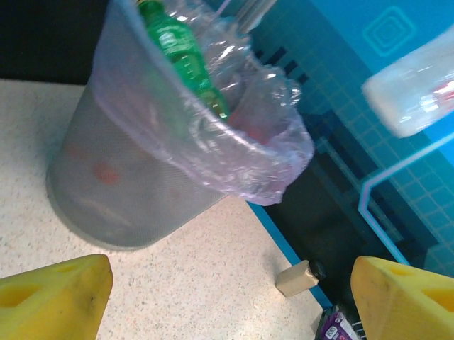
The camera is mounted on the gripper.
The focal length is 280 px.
Q: how long is the beige block actually, not in the image
A: 11.0 cm
Q: Measure the straight-line distance from the green bottle at (181, 56) to the bin at (127, 176).
A: 13.3 cm
